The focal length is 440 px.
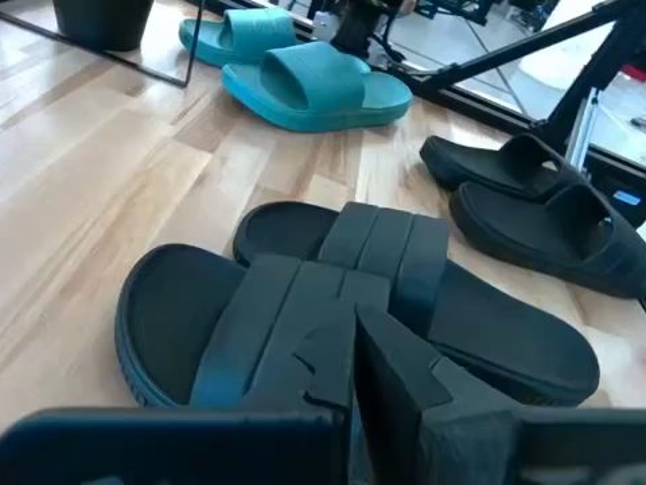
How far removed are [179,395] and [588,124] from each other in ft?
2.413

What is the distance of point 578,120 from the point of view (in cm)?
69.4

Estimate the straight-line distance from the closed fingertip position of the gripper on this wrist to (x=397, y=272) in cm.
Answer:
14.1

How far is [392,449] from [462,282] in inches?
10.29

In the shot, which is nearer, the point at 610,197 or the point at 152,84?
the point at 152,84

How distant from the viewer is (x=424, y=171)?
1.664ft

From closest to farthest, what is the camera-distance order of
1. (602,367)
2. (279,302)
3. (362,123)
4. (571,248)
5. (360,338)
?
(360,338) → (279,302) → (602,367) → (571,248) → (362,123)

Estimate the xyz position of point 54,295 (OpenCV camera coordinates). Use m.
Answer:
(-0.148, 0.029, 0.237)

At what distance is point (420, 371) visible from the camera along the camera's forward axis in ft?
0.227

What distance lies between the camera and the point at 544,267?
42.1 centimetres

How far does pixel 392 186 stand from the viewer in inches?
17.81

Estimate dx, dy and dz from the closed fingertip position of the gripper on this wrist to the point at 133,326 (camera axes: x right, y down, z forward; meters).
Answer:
(-0.098, 0.020, 0.094)

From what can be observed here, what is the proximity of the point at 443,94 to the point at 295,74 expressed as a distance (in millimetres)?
356

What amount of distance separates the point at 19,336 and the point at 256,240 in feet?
0.442

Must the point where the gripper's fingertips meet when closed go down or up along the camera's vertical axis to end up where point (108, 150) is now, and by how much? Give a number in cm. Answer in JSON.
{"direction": "up", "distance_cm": 9.3}

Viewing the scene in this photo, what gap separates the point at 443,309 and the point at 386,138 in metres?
0.306

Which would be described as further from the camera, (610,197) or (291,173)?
(610,197)

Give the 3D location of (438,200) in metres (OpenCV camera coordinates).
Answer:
(0.123, -0.045, 0.468)

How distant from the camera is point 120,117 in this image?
0.381 metres

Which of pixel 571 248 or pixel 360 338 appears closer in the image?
pixel 360 338

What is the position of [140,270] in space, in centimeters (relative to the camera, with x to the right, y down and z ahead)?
(-9.4, 1.4, 22.5)

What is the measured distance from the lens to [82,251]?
0.869 feet

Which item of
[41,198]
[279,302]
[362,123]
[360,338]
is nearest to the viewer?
[360,338]

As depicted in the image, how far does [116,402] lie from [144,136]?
24.1 centimetres

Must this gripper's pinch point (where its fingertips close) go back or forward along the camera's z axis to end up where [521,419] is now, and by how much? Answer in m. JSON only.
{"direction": "back", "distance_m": 0.072}

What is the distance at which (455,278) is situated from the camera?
1.048 feet

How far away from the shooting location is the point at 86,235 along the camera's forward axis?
275 millimetres
